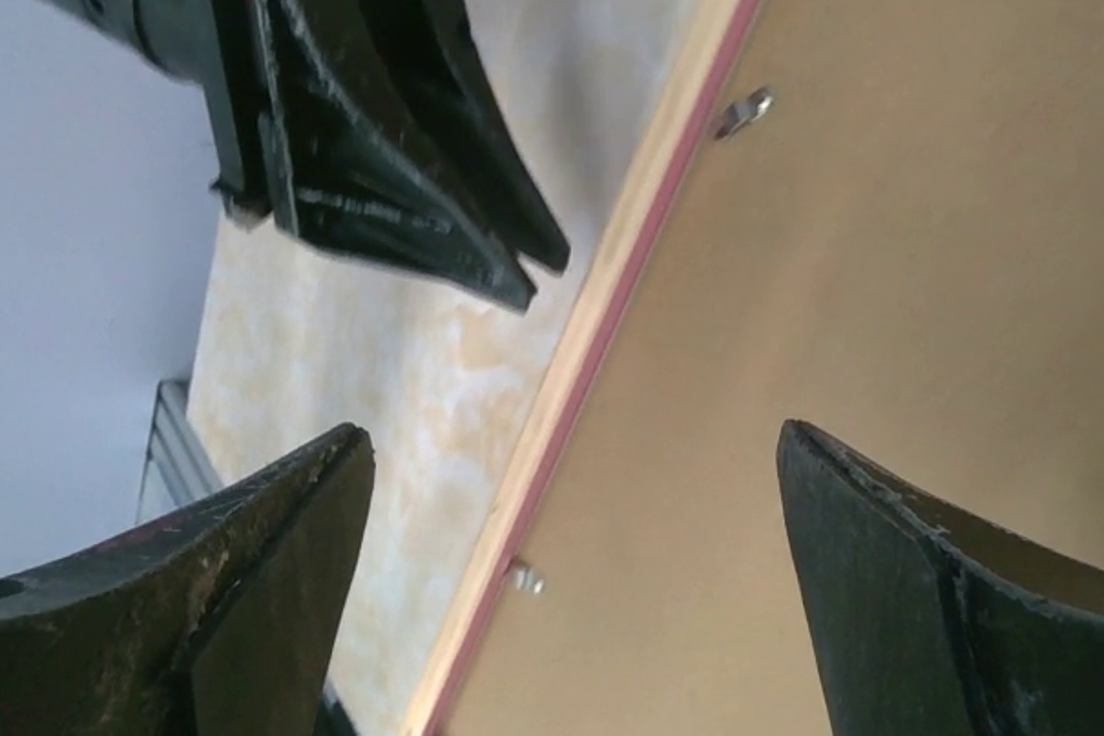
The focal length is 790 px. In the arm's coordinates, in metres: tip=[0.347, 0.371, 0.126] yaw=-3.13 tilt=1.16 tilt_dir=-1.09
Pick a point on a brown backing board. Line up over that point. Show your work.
Brown backing board: at (1011, 263)
Going straight down, the gripper lands at: (843, 425)
Error right in the picture ~ 0.047 m
Error up in the picture ~ 0.039 m
Picture right, in the arm's axes = (cos(yaw), sin(yaw)) = (cos(-3.13), sin(-3.13)) = (-1.000, -0.012)
Picture up, in the arm's axes = (-sin(yaw), cos(yaw)) = (0.012, -1.000)
Move = error right * picture right + error up * picture up = 0.047 * (-1.000, -0.012) + 0.039 * (0.012, -1.000) = (-0.047, -0.040) m
Goal = tip + move = (0.347, 0.371) + (-0.047, -0.040) = (0.300, 0.331) m
Length of the move = sqrt((-0.047)**2 + (-0.040)**2) = 0.062 m
Lined up before moving (within 0.02 m)? 0.062 >= 0.02, so no
